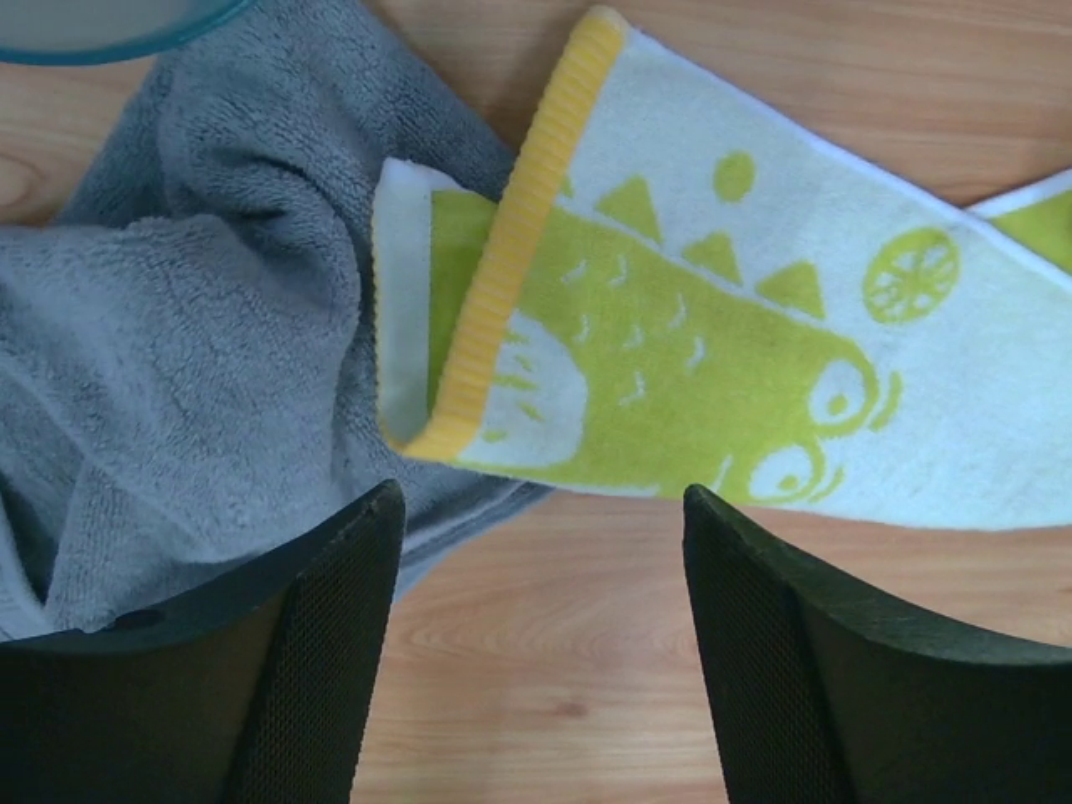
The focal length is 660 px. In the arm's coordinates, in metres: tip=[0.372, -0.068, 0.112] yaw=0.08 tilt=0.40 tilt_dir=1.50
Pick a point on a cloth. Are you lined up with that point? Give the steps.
Cloth: pixel (706, 297)
Spot straight below the gripper: (534, 403)
Error right in the picture ≈ 0.055 m
Error up in the picture ≈ 0.024 m
Picture right, in the arm's axes = (cos(yaw), sin(yaw)) = (cos(0.08), sin(0.08)) = (0.997, 0.080)
Picture up, in the arm's axes = (-sin(yaw), cos(yaw)) = (-0.080, 0.997)
Move = error right * picture right + error up * picture up = 0.055 * (0.997, 0.080) + 0.024 * (-0.080, 0.997) = (0.053, 0.028) m
New position = tip + move = (0.372, -0.068) + (0.053, 0.028) = (0.425, -0.040) m
Length of the move = sqrt(0.053^2 + 0.028^2) = 0.060 m
Lined up (within 0.02 m)? 0.060 >= 0.02, so no
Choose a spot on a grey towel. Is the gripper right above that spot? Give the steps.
Grey towel: pixel (188, 381)
Spot straight below the gripper: (534, 403)
Error right in the picture ≈ -0.084 m
Error up in the picture ≈ 0.021 m
Picture right, in the arm's axes = (cos(yaw), sin(yaw)) = (cos(0.08), sin(0.08)) = (0.997, 0.080)
Picture up, in the arm's axes = (-sin(yaw), cos(yaw)) = (-0.080, 0.997)
Move = error right * picture right + error up * picture up = -0.084 * (0.997, 0.080) + 0.021 * (-0.080, 0.997) = (-0.085, 0.014) m
New position = tip + move = (0.372, -0.068) + (-0.085, 0.014) = (0.287, -0.054) m
Length of the move = sqrt((-0.085)^2 + 0.014^2) = 0.086 m
Lined up (within 0.02 m)? 0.086 >= 0.02, so no
